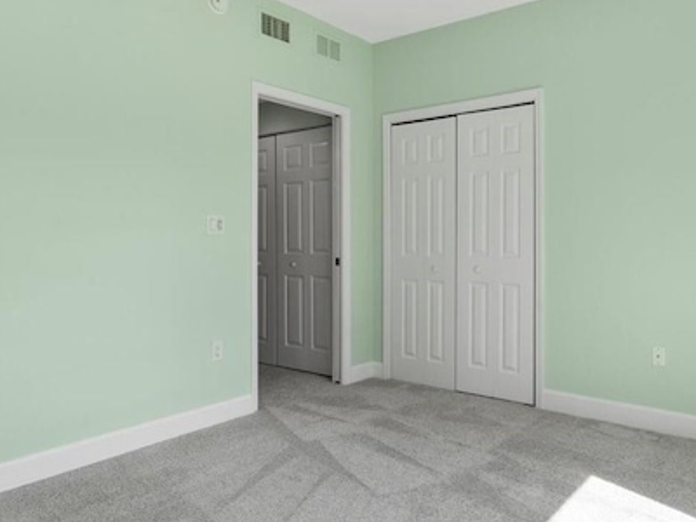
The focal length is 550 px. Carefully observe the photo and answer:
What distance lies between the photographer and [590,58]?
3414 millimetres

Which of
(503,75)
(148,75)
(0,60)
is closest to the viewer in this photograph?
(0,60)

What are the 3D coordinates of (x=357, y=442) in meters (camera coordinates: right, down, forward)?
(0.07, 1.04, 3.20)

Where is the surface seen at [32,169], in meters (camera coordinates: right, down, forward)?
(-1.51, -0.45, 2.83)

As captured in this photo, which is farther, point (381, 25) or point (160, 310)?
point (381, 25)

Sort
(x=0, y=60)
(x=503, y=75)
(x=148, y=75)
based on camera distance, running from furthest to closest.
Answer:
(x=503, y=75) → (x=148, y=75) → (x=0, y=60)

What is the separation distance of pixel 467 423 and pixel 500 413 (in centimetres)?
32

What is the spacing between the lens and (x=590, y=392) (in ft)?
11.5

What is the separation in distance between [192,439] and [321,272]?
1.86 metres

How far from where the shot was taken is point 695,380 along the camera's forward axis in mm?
3064

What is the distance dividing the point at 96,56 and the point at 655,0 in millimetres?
3224

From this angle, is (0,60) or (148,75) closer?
(0,60)

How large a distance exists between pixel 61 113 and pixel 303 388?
254 cm

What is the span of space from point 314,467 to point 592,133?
2.64m

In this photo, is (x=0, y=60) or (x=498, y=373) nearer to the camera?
(x=0, y=60)

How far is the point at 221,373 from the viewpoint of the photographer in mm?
3684

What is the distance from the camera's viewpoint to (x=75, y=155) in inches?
117

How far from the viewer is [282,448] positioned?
10.4 ft

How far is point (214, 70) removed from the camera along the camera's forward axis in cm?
354

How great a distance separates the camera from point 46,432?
291 cm

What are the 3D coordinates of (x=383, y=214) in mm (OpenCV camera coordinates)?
(314, -390, 4620)

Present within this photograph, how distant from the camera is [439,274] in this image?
168 inches

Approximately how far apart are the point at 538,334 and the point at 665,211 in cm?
116
